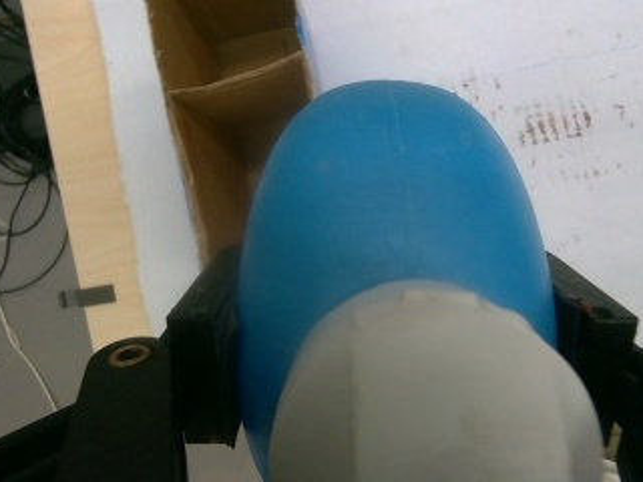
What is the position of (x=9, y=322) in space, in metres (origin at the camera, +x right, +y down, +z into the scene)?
(-0.780, 0.204, 1.104)

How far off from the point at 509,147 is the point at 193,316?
427mm

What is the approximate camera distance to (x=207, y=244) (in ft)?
0.988

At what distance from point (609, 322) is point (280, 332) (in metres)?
0.057

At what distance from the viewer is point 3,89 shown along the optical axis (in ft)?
3.305

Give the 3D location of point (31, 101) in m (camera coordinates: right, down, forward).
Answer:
(-0.664, -0.320, 1.011)

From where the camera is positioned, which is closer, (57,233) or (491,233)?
(491,233)

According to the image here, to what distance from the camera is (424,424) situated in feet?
0.166

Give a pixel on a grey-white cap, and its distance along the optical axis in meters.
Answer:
[429, 392], 0.052 meters

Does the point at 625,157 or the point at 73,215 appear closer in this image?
the point at 625,157

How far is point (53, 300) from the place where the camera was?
1.094 meters

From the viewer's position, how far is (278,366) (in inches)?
2.97

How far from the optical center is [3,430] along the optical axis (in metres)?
1.128

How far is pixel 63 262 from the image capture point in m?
1.084

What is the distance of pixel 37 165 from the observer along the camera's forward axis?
1.051m

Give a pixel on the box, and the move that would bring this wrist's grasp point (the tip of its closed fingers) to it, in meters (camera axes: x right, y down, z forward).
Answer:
(234, 121), offset (-0.093, -0.115, 0.285)

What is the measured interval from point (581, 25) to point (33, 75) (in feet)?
3.583

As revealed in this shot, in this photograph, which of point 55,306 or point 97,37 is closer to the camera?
point 97,37

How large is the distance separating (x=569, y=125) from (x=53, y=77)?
0.542 metres

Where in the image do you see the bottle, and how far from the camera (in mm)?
(392, 201), 75 mm
